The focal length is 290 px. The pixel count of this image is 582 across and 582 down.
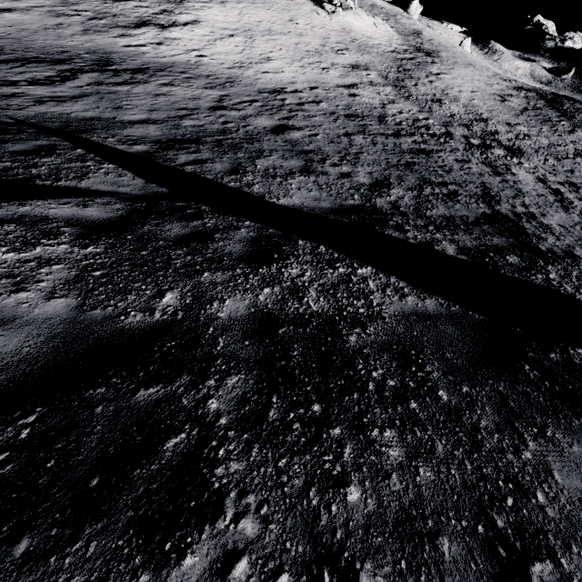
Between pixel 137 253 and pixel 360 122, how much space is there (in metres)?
14.5

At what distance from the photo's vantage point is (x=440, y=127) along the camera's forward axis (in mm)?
17016

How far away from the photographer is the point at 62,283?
2789 millimetres

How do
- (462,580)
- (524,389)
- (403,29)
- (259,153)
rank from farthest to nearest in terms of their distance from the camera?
(403,29), (259,153), (524,389), (462,580)

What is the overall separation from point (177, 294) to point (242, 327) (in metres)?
0.80

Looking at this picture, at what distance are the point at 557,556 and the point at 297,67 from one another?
25147mm

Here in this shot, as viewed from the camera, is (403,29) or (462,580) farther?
(403,29)

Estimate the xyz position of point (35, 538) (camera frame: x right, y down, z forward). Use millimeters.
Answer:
(-1066, 1032, 1212)

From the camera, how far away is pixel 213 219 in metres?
4.92

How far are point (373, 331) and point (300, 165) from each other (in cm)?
682

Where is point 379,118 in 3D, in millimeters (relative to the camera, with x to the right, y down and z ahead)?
(4780, -9290, 15688)

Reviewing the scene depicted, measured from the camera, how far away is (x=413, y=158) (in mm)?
11430

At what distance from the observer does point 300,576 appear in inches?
49.2

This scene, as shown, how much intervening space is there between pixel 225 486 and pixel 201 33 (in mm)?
27301

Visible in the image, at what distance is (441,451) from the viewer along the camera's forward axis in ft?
6.30

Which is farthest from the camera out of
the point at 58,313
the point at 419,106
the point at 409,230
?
the point at 419,106

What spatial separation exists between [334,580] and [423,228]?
6.41 meters

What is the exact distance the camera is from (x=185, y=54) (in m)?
17.4

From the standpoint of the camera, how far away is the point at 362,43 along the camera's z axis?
29328 mm

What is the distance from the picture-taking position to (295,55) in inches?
856

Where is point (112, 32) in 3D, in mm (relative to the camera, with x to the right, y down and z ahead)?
(-10612, -15364, 17281)

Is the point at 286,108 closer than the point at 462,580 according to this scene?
No
